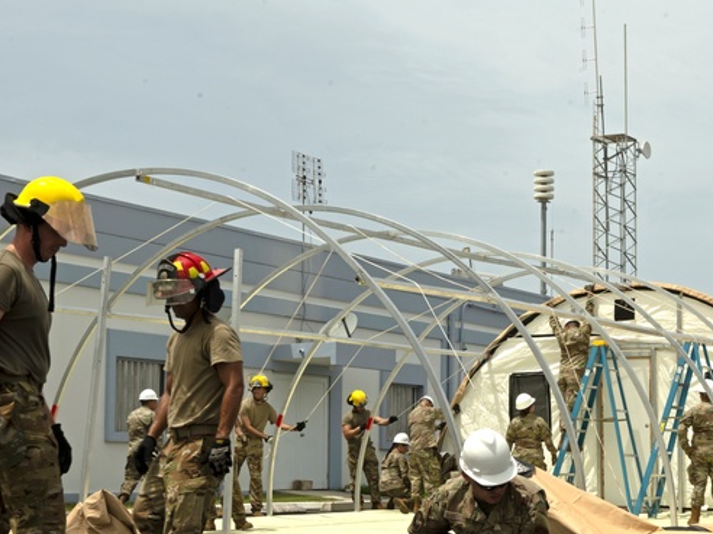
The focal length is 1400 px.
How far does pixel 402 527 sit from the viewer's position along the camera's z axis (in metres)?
17.9

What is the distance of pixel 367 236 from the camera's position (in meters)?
17.0

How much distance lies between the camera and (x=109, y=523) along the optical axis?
491 inches

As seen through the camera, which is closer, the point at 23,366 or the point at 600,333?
the point at 23,366

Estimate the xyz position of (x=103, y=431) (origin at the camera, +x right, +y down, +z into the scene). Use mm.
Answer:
(-4710, 3103, 26580)

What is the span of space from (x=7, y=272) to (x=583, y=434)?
1591 cm

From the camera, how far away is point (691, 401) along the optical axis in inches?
889

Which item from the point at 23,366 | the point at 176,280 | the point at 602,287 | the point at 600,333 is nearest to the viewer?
the point at 23,366

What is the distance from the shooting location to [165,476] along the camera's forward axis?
7845 mm

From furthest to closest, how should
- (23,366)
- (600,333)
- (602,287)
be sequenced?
(602,287) > (600,333) > (23,366)

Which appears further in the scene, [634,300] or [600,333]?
[634,300]

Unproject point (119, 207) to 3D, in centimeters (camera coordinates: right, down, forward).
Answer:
(-445, -111, 2705)

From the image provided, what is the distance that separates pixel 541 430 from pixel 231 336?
11989 millimetres

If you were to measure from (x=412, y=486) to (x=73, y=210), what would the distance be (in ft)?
46.1

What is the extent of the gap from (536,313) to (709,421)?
5396mm

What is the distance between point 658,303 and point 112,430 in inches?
420

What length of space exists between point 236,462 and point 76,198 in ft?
37.1

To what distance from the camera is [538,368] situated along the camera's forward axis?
24247 millimetres

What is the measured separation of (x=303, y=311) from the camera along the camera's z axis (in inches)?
1228

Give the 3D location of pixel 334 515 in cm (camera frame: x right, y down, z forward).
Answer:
(-35, 382, 2136)

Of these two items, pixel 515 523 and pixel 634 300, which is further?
pixel 634 300

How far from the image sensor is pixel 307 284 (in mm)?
31836

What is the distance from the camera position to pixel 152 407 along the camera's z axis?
1853 cm
